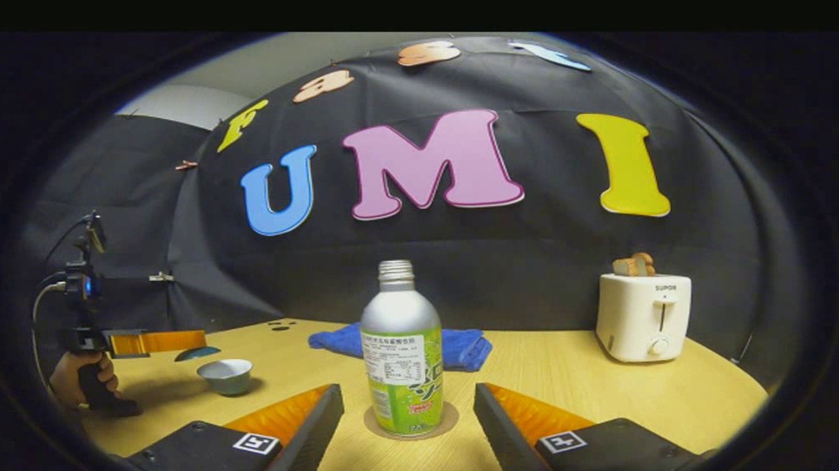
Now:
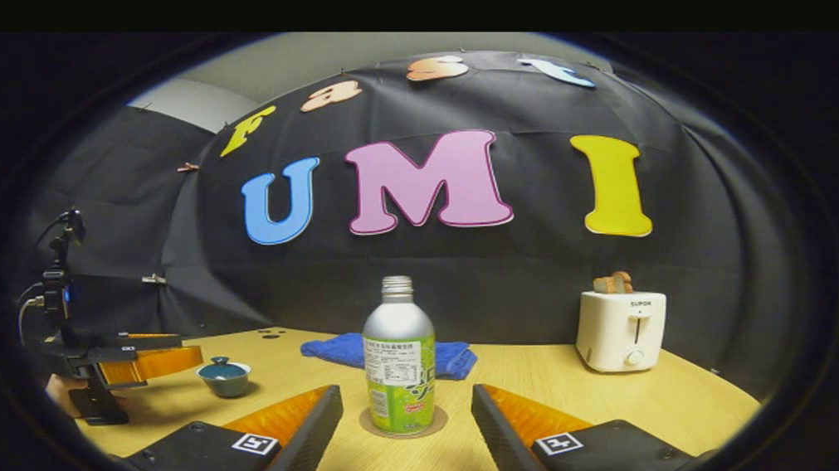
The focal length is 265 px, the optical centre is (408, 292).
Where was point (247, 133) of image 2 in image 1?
[242, 128]
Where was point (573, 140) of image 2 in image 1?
[579, 118]
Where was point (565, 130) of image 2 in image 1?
[570, 108]
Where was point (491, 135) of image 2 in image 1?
[493, 114]
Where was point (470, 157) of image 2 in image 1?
[473, 136]
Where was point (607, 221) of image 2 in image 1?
[624, 200]
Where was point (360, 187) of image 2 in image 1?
[360, 172]
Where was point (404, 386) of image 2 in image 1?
[407, 386]
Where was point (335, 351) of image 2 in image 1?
[343, 342]
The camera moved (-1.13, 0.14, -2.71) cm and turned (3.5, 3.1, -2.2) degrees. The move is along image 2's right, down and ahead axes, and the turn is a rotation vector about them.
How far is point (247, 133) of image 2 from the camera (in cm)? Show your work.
In image 1: (242, 128)
Lens distortion: too large to triangulate
Depth ≈ 68.0 cm
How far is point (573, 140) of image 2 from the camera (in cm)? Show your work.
In image 1: (579, 118)
Lens distortion: too large to triangulate
Depth ≈ 39.4 cm
